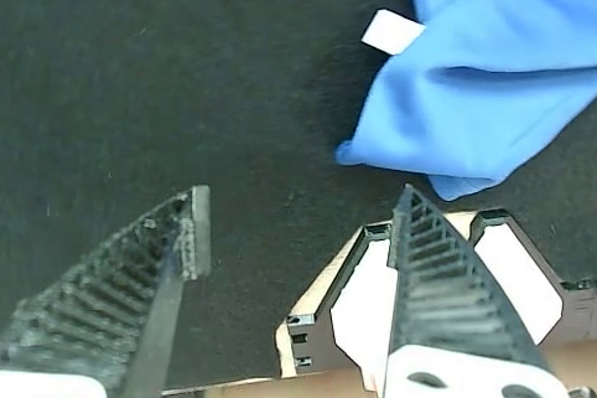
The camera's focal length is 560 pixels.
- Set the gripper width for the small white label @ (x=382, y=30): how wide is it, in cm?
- Probably around 1.9 cm.
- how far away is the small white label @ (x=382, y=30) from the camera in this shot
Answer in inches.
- Looks like 9.2 in.
